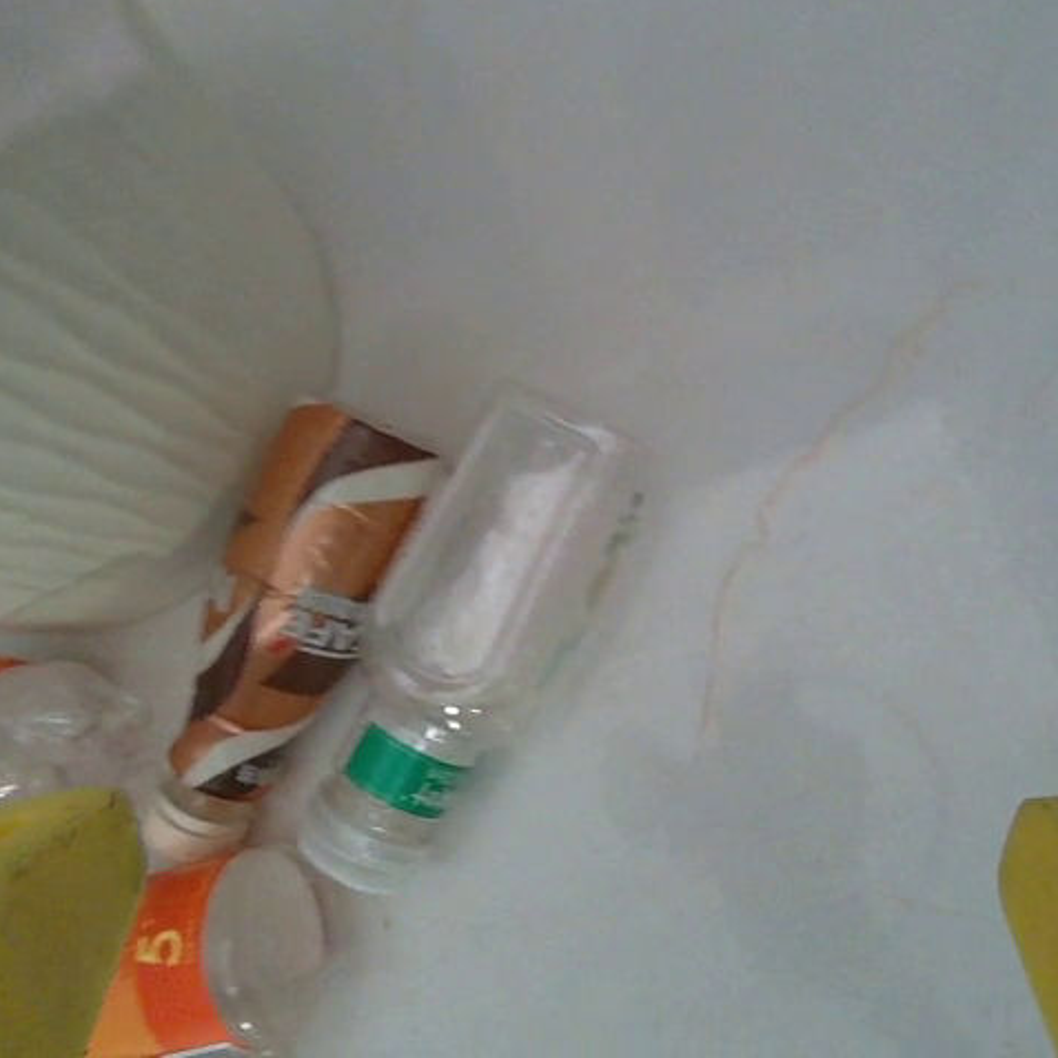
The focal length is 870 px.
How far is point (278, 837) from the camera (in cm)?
31.1
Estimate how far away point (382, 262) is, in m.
0.351
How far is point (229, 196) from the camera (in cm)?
26.7
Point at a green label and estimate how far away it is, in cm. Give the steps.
Position in the image: (398, 775)
Edge pixels: (355, 752), (449, 796)
Size in pixels = √((449 - 355)² + (796 - 752)²) = 104 px
Actual size ≈ 3.2 cm
Depth = focal length · actual size / size in pixels = 870 · 3.2 / 104 = 26.8 cm
